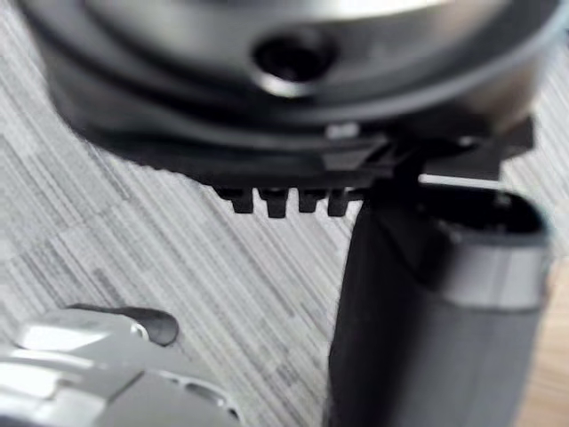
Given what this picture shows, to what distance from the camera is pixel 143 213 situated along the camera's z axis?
1.709ft

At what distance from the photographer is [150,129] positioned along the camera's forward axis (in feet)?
0.164

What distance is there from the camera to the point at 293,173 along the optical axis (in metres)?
0.070

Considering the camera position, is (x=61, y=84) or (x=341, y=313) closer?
(x=61, y=84)

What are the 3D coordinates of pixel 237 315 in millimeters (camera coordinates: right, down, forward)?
(-122, 178, 557)

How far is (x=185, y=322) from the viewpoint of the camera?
51.5 cm

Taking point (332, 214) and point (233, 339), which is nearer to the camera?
point (332, 214)

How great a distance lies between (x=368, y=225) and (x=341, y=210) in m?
0.044

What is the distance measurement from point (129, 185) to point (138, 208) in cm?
4.9

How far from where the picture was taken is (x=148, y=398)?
0.148 metres

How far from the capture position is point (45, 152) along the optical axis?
47.4cm

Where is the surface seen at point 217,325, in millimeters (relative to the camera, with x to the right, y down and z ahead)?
(-159, 191, 537)

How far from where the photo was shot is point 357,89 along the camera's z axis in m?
0.044

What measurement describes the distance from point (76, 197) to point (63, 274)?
0.455 feet

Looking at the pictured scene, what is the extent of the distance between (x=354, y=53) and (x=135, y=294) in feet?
1.847

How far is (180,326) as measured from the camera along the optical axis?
1.676ft

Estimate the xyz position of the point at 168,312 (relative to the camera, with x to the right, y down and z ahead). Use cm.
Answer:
(-24.3, 15.7, 50.7)

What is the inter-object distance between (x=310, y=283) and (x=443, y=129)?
1.995 feet

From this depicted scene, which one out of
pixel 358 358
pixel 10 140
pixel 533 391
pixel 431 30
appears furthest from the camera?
pixel 533 391

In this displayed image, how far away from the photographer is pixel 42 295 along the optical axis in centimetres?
43.8

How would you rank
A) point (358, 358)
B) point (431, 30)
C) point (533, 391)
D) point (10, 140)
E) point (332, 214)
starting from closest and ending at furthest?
point (431, 30)
point (358, 358)
point (332, 214)
point (10, 140)
point (533, 391)

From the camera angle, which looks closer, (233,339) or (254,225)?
(233,339)

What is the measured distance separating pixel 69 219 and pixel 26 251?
0.080m
